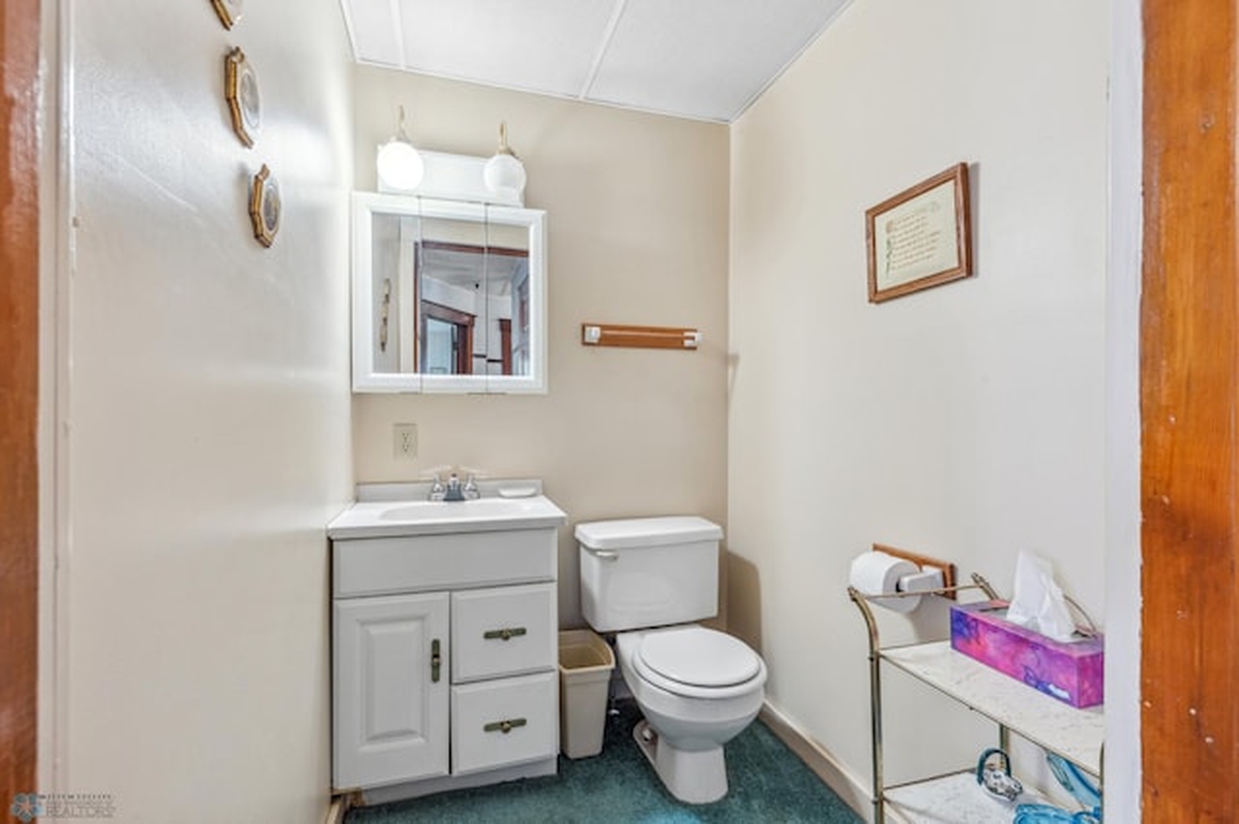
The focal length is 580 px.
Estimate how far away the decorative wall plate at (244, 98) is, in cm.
87.1
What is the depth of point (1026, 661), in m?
1.06
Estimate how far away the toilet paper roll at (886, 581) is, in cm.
143.8
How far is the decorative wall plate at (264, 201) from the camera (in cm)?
98.5
